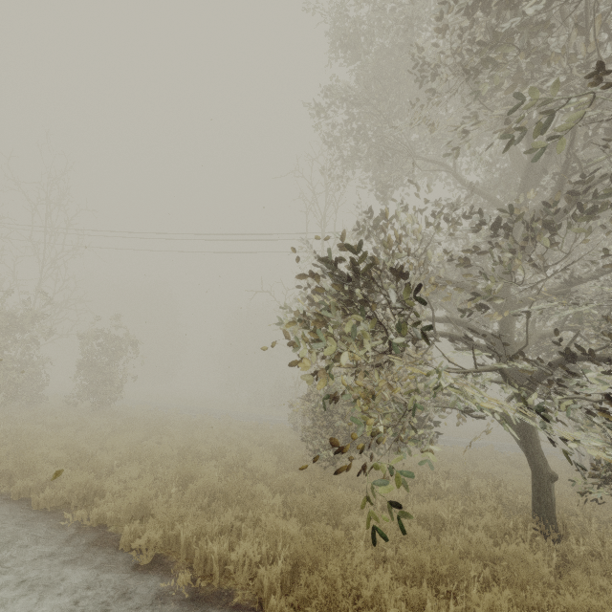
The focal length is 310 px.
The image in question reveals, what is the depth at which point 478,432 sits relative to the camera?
29.3 m

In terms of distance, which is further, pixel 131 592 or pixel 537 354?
pixel 537 354

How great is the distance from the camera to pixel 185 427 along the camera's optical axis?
47.1 feet

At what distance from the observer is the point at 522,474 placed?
484 inches

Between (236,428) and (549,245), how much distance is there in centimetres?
1524

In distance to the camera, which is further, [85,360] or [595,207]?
[85,360]

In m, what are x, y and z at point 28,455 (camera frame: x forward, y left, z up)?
(6.77, 6.15, -3.31)

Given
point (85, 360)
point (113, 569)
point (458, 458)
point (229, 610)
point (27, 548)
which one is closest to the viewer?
point (229, 610)

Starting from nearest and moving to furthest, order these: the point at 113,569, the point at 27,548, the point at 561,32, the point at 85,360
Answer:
the point at 113,569 < the point at 27,548 < the point at 561,32 < the point at 85,360

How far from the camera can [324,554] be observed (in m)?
4.02

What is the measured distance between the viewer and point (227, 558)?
4465 millimetres

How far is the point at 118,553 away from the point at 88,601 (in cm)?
99

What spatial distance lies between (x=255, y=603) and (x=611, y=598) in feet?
15.6

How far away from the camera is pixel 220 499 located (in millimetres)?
6293

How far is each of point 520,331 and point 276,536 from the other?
10.1 m

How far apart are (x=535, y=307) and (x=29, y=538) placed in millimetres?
8715

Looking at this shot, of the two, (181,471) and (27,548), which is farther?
(181,471)

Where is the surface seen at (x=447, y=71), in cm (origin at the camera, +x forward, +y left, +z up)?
(933, -430, 716)

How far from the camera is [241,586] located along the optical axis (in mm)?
4203

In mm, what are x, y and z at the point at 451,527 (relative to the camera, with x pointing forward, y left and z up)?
(6199, -2954, -4485)

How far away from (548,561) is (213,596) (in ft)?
19.1
